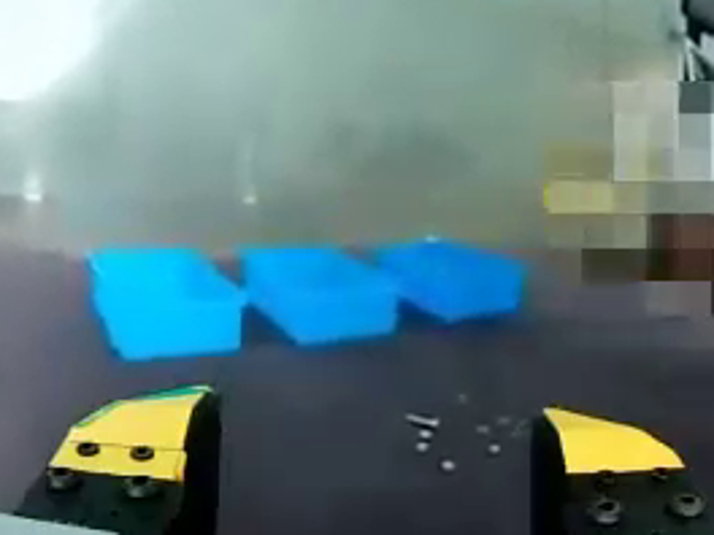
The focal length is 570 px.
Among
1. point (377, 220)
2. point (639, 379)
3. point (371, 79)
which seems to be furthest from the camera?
point (377, 220)

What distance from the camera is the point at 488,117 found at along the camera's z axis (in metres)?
1.009

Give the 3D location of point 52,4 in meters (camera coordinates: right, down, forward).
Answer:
(-0.387, -0.309, 0.587)

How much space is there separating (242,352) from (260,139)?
0.395 metres

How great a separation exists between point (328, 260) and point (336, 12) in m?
0.389

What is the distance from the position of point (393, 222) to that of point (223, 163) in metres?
0.316

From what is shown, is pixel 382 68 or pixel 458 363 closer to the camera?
pixel 458 363

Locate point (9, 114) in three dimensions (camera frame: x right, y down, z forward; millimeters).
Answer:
(-437, -170, 602)

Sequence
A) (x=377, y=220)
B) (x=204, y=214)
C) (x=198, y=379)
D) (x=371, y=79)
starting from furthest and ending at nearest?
(x=377, y=220)
(x=371, y=79)
(x=204, y=214)
(x=198, y=379)

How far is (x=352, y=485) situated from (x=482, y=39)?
0.857m

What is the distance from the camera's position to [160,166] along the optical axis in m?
0.728

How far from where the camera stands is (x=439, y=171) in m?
0.979

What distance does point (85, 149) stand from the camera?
2.195 ft

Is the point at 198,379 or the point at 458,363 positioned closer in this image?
the point at 198,379

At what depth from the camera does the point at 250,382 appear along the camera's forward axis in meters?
0.442

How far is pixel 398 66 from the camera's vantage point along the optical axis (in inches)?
34.55

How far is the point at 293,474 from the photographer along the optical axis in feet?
1.082

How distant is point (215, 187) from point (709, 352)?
660 millimetres

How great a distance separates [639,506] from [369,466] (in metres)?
0.286

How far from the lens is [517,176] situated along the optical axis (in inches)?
42.83

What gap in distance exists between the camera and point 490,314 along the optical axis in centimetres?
65.0

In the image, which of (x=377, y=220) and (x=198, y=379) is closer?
(x=198, y=379)

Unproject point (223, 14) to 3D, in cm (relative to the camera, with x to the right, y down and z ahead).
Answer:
(-18.6, -33.6, 70.7)
